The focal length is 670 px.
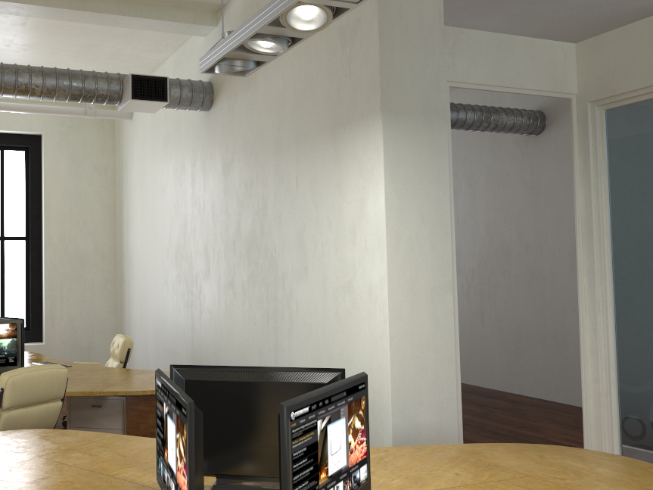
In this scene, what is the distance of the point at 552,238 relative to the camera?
9472 millimetres

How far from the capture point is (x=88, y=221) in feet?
33.5

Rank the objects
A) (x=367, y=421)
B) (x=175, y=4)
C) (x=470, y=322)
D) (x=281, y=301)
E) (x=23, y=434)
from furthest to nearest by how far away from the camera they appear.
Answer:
(x=470, y=322), (x=175, y=4), (x=281, y=301), (x=23, y=434), (x=367, y=421)

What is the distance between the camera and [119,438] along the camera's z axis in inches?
151

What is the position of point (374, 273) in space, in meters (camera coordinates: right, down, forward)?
(0.31, 0.19, 4.71)

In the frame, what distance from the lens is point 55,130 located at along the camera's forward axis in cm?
998

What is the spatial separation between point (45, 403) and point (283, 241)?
2.36 meters

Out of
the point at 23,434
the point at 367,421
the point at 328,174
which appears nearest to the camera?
the point at 367,421

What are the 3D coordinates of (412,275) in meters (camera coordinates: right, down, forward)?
(0.55, 0.20, 4.71)

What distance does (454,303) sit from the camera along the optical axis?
4.91m

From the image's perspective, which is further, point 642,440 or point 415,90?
point 642,440

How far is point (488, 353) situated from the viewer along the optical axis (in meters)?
10.4

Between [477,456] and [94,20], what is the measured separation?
528 cm

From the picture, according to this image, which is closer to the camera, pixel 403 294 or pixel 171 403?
pixel 171 403

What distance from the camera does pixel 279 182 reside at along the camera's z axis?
5817 mm

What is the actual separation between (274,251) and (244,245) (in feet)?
1.95

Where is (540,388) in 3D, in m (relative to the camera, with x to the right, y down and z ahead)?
(2.72, 1.87, 9.64)

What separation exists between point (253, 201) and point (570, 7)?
13.4ft

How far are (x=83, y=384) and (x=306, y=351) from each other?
2020mm

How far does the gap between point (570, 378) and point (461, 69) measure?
18.1 feet

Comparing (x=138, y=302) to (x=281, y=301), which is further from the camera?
(x=138, y=302)

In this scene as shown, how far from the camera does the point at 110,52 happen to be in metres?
7.87

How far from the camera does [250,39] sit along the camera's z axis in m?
3.36
